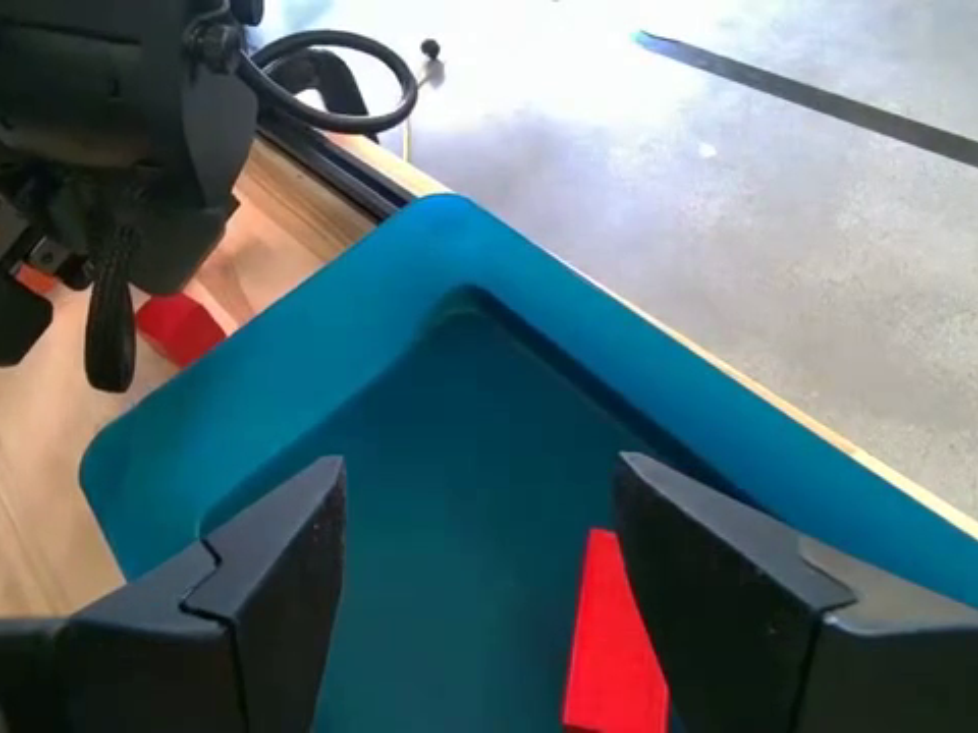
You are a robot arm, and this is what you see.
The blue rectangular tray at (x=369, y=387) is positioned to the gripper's left.
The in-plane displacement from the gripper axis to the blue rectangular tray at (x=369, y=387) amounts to 0.036 meters left and 0.064 meters down.
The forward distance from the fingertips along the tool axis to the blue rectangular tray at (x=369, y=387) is 0.196 meters.
